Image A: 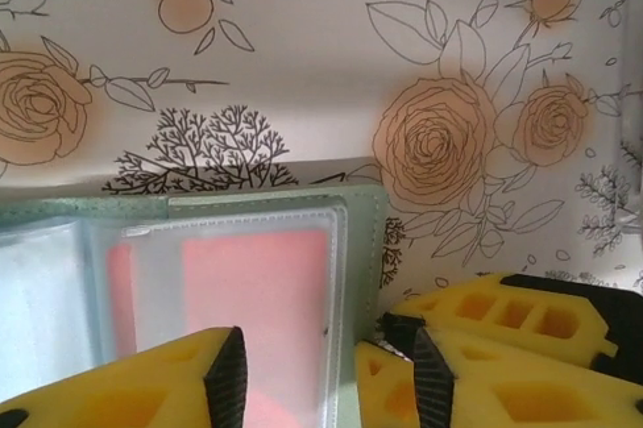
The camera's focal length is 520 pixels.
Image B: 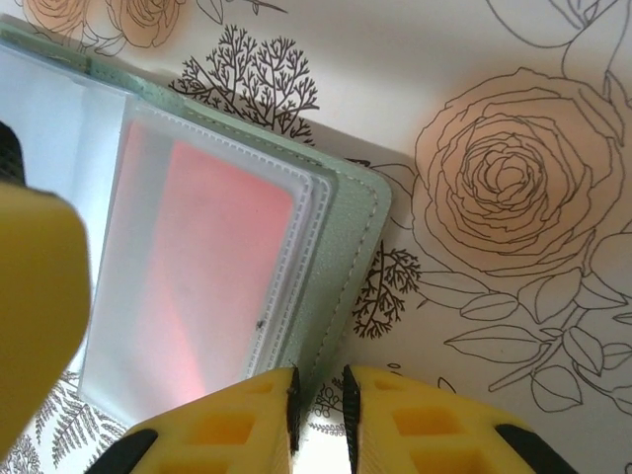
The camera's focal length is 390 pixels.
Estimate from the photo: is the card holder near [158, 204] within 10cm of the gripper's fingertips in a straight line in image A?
Yes.
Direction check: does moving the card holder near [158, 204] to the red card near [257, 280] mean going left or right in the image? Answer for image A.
Right.
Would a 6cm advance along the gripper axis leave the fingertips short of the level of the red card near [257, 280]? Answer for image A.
No.
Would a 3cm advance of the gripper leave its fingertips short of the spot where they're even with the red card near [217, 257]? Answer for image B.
No.
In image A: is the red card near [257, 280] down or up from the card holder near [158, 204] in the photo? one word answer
Down.
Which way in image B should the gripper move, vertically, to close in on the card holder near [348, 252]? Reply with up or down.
Up.
